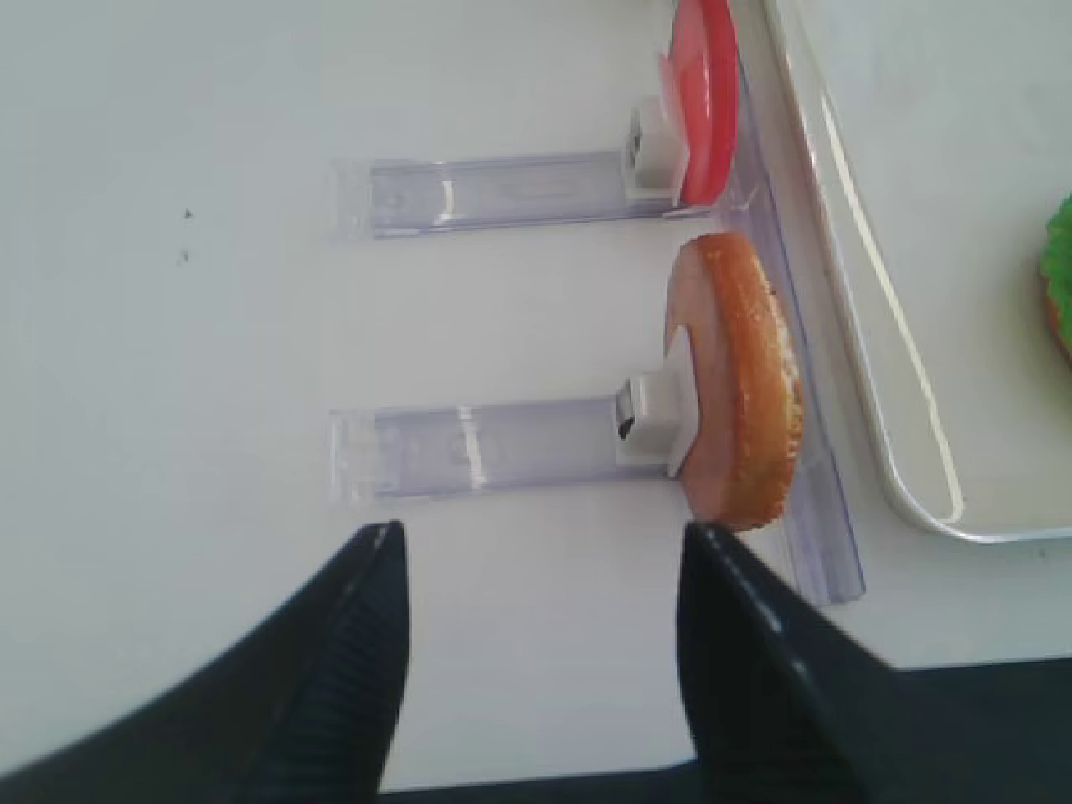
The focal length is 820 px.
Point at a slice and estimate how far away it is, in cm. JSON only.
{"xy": [721, 293], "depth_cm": 22.9}
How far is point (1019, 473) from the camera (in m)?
0.308
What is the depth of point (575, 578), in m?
0.291
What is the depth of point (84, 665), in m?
0.278
